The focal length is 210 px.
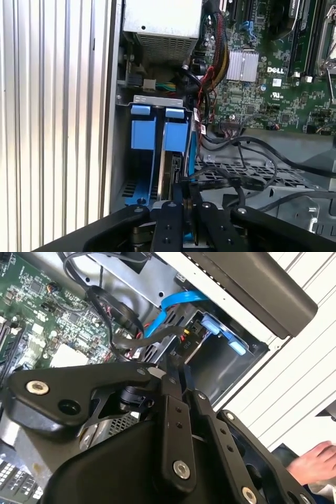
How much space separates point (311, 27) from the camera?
287mm

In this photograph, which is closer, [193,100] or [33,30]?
[193,100]

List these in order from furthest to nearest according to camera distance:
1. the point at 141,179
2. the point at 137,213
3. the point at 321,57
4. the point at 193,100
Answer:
the point at 321,57, the point at 141,179, the point at 193,100, the point at 137,213

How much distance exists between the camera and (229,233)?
0.08m

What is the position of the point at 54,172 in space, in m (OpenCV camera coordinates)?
(-0.190, 0.074, 0.344)

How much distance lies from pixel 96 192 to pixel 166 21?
292 millimetres

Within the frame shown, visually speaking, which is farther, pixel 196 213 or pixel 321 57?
pixel 321 57

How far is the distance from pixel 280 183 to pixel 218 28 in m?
0.21

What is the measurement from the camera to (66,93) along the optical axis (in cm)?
33.0

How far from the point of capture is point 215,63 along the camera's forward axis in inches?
9.87

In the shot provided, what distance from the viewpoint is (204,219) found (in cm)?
9.4

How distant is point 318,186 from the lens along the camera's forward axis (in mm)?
268

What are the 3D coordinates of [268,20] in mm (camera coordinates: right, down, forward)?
(149, -161, 304)

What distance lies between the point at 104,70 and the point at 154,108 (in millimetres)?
181

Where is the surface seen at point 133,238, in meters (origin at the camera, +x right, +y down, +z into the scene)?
(-0.016, 0.052, 0.098)

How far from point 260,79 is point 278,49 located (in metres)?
0.05

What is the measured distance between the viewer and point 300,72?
0.966 feet

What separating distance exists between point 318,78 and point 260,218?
12.64 inches

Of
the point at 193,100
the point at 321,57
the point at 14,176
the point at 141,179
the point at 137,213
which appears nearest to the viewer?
the point at 137,213

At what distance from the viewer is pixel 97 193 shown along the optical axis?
351 millimetres

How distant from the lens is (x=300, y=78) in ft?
1.00

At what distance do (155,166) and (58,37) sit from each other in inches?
10.26
